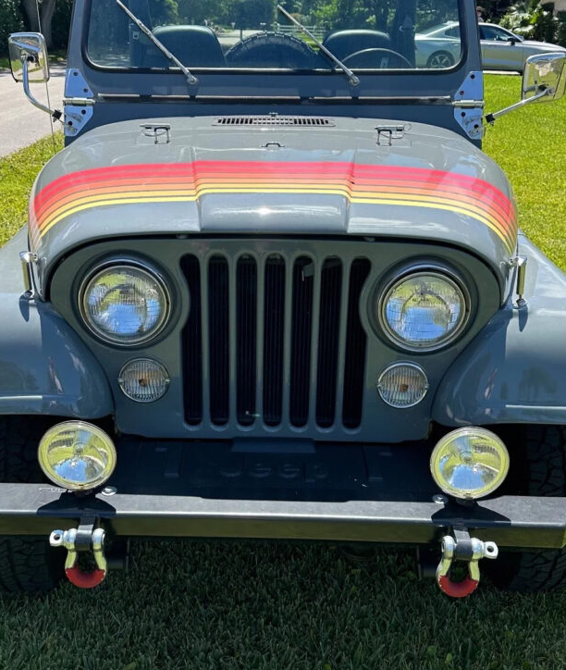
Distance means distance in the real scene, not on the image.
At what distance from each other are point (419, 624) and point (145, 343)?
48.9 inches

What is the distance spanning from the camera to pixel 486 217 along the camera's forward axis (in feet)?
7.48

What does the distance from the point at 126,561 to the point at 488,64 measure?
2.44m

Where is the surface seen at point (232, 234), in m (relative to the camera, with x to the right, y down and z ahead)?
(-0.12, -0.24, 2.08)

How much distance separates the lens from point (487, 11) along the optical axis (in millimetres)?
37790

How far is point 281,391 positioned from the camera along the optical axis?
2.29 meters

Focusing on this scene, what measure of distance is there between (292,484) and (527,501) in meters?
0.58

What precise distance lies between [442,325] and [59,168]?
50.9 inches

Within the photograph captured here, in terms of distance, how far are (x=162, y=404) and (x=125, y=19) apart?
172cm

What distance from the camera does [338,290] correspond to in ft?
7.24

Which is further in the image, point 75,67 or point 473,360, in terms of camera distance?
point 75,67

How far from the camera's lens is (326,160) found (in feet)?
8.12

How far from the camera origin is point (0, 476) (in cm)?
232

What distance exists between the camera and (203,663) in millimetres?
2427

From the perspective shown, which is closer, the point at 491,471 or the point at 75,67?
the point at 491,471

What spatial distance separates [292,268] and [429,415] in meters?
0.54

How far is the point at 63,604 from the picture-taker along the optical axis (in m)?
2.63

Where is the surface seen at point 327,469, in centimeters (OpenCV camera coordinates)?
(12, 35, 220)

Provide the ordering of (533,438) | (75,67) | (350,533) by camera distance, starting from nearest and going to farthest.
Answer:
(350,533), (533,438), (75,67)

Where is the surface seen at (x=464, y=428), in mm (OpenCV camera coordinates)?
(434, 222, 2036)

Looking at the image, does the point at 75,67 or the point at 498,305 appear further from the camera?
the point at 75,67

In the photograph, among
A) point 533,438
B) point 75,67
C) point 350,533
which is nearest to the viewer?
point 350,533

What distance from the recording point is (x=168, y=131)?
110 inches
